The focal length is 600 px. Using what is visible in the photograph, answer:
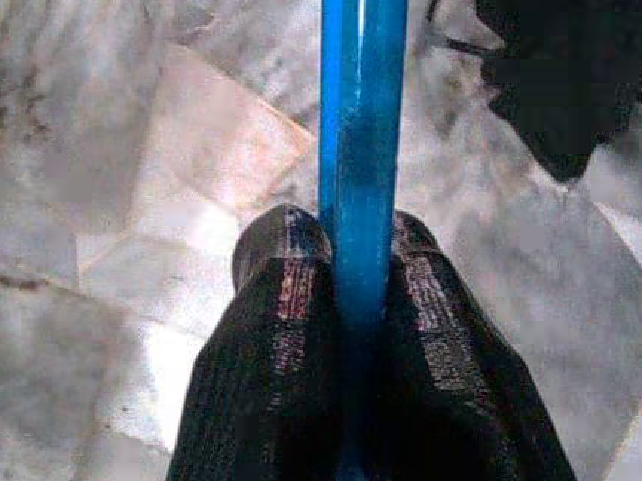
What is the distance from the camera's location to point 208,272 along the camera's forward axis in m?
0.83

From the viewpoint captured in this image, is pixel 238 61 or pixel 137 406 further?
pixel 238 61

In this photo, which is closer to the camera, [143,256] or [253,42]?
[143,256]

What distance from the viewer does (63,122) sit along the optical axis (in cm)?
90.6

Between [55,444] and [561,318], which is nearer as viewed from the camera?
[55,444]

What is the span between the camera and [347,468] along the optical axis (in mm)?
77

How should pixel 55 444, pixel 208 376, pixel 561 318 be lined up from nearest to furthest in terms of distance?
1. pixel 208 376
2. pixel 55 444
3. pixel 561 318

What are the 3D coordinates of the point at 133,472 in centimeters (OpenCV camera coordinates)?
(-22.7, 28.0, 72.1)

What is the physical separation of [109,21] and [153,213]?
39.0cm

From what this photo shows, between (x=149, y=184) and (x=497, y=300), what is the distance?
527 millimetres

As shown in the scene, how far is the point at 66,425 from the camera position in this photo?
0.73 meters

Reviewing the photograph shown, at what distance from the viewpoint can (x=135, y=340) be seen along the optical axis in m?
0.78

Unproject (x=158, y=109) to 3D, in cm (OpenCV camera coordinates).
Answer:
(-26.0, -20.9, 93.9)

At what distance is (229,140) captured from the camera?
92.8 centimetres

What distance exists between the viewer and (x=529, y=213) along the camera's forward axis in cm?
93.5

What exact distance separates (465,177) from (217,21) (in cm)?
50.5

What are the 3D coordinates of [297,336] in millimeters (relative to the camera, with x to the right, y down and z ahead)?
(-3, 10, 63)

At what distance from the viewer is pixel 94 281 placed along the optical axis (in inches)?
31.81

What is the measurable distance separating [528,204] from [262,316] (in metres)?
0.94

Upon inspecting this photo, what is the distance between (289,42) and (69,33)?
375 mm

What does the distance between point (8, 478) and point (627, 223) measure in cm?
92.6

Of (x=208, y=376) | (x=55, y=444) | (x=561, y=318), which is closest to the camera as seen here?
(x=208, y=376)

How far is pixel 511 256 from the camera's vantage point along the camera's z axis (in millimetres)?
898
